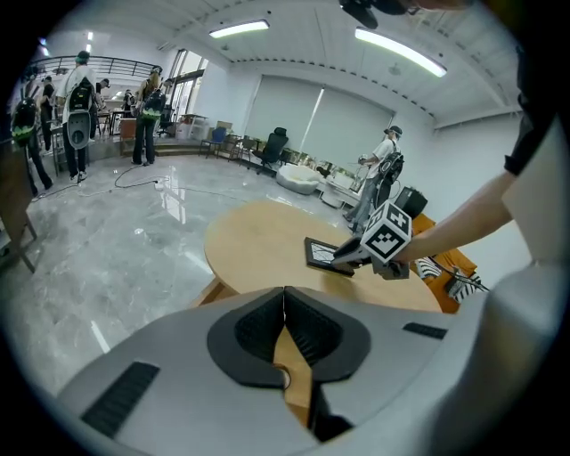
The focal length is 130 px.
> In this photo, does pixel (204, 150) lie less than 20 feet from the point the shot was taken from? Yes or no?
yes
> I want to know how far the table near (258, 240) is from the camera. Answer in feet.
1.2 feet
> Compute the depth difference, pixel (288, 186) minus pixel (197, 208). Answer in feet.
4.6 feet
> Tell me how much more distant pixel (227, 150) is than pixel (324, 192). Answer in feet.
2.0 feet
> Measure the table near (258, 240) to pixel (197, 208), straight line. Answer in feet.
3.4 feet
